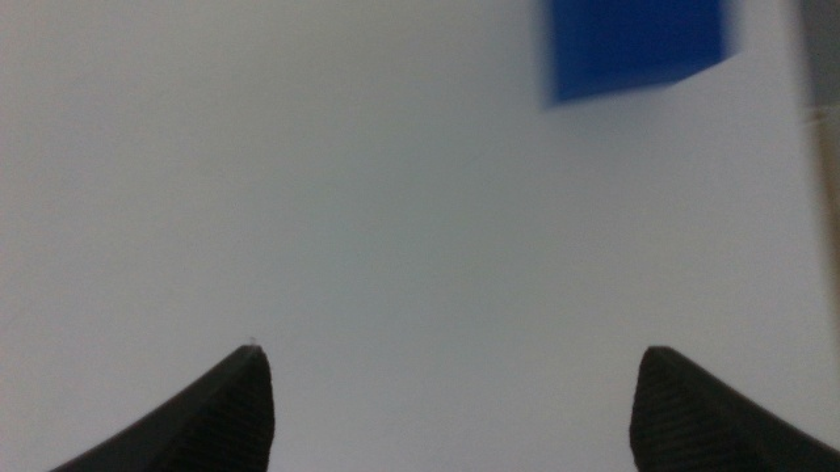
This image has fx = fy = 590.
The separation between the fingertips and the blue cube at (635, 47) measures 129 mm.
